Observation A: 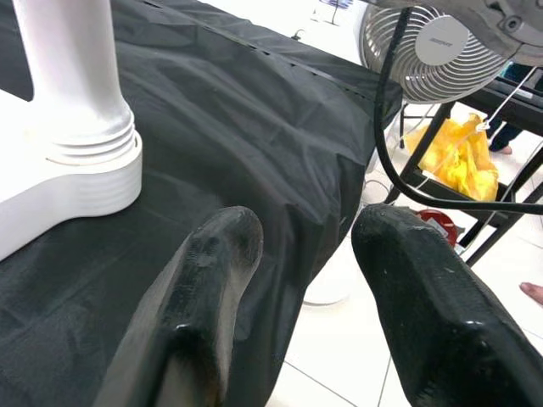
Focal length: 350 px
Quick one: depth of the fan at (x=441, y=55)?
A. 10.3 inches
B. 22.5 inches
B. 22.5 inches

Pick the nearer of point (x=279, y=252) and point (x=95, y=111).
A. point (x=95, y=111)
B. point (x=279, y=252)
A. point (x=95, y=111)

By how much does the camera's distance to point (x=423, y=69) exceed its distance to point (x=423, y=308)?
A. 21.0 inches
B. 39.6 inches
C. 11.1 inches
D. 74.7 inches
A. 21.0 inches

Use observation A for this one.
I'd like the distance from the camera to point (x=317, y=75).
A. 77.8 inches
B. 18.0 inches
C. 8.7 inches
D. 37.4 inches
B. 18.0 inches

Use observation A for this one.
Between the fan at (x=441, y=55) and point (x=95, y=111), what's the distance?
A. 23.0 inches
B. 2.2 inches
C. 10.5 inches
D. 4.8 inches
A. 23.0 inches

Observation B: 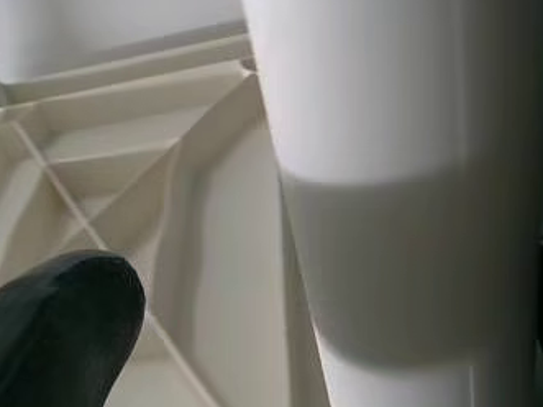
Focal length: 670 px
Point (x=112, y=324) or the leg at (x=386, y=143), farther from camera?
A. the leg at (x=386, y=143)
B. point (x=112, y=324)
B. point (x=112, y=324)

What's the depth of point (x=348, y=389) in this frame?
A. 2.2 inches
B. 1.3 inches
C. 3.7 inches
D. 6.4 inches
C. 3.7 inches

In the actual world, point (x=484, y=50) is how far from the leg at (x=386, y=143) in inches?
0.5 inches

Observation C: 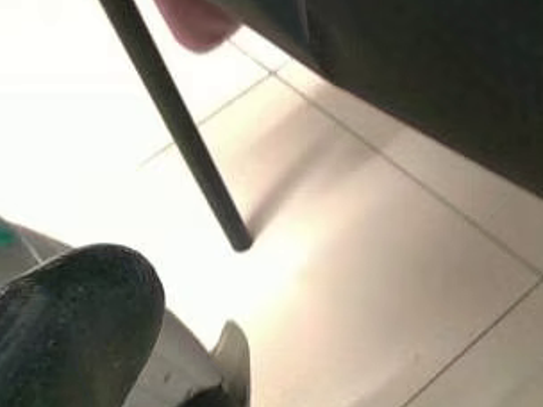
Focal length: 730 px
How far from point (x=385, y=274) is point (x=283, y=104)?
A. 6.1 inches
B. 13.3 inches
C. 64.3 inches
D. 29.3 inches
B. 13.3 inches

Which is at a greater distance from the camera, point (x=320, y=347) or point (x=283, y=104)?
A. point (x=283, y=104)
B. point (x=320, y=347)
A. point (x=283, y=104)

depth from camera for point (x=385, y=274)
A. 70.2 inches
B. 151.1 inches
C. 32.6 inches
C. 32.6 inches

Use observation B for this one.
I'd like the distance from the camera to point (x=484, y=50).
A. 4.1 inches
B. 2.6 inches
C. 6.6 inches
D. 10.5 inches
B. 2.6 inches

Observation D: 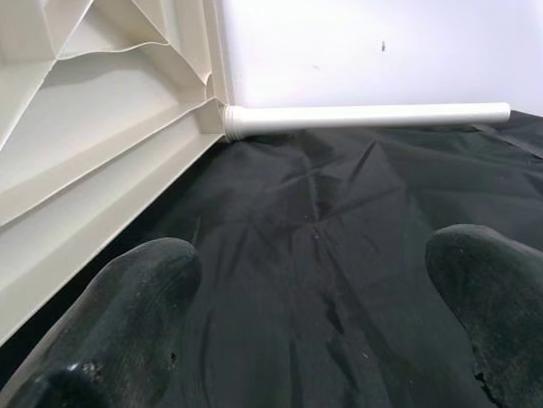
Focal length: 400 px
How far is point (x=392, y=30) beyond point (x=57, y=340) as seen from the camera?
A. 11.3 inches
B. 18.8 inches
B. 18.8 inches

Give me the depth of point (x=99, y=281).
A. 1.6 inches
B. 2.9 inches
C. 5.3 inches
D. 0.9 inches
B. 2.9 inches

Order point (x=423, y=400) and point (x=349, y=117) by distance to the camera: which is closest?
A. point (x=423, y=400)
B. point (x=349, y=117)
A. point (x=423, y=400)

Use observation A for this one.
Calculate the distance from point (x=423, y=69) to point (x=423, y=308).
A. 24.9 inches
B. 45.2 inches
A. 24.9 inches

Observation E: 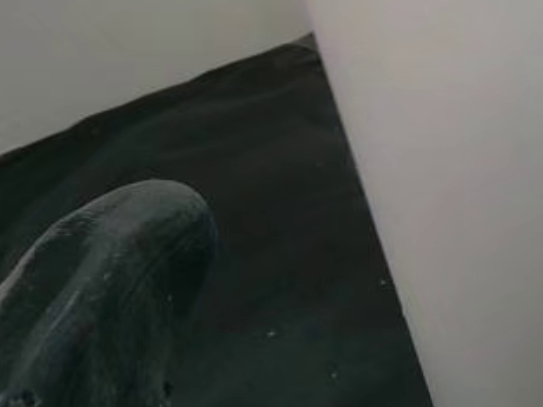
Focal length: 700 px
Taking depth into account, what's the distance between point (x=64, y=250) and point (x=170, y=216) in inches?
0.6 inches

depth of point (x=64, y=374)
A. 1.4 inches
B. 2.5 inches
B. 2.5 inches

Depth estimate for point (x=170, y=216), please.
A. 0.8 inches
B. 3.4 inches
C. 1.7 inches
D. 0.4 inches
B. 3.4 inches

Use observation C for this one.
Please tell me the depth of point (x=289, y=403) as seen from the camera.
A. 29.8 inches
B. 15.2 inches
A. 29.8 inches

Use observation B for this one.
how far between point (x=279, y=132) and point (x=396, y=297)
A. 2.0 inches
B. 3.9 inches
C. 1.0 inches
C. 1.0 inches

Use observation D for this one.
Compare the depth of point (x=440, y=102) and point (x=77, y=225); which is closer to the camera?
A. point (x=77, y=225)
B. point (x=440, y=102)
A. point (x=77, y=225)

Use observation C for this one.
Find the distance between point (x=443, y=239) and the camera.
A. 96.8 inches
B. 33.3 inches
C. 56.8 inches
B. 33.3 inches

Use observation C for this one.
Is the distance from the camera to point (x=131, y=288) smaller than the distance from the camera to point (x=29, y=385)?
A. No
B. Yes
A. No

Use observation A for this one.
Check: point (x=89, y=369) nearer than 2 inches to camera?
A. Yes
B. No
B. No

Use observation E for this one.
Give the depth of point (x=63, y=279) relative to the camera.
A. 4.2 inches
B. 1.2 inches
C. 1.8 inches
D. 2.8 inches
D. 2.8 inches

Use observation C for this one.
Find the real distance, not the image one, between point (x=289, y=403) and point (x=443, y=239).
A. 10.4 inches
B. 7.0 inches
A. 10.4 inches

